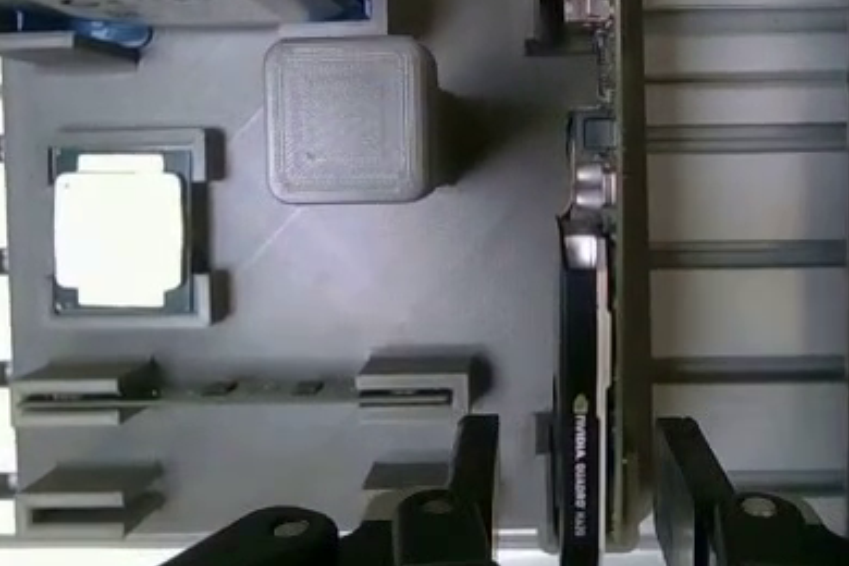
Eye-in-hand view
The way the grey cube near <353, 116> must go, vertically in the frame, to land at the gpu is down.
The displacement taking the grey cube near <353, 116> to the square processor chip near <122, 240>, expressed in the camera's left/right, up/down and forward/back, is 9.8 centimeters left, 3.0 centimeters down and 12.6 centimeters forward.
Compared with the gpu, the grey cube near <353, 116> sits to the left in the photo.
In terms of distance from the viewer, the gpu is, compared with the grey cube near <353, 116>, farther.
